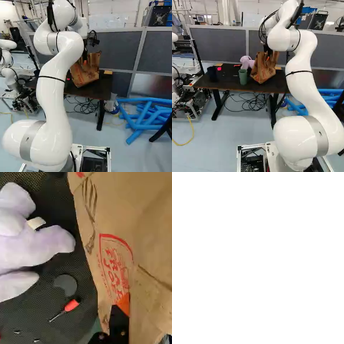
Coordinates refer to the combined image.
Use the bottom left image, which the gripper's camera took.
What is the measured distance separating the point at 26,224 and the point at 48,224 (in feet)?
0.293

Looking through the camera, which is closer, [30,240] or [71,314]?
[30,240]

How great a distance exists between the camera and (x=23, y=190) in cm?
41.6

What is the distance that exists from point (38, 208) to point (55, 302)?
0.301 meters

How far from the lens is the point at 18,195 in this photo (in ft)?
1.323

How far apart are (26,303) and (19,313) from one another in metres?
0.058

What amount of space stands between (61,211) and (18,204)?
9.7cm

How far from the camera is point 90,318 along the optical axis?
1.719ft

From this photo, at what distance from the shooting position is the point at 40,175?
43.3 centimetres

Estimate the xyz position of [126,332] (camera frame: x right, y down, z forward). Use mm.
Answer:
(33, 64, 112)

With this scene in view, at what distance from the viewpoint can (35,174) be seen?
435 mm

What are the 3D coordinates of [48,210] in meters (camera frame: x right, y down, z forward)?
(-0.094, -0.128, 0.451)

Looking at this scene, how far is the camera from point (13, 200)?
0.392 meters

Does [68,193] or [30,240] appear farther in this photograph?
[68,193]

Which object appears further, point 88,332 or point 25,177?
point 88,332

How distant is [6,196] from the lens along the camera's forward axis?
39.1 centimetres

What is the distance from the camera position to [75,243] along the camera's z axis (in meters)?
0.441
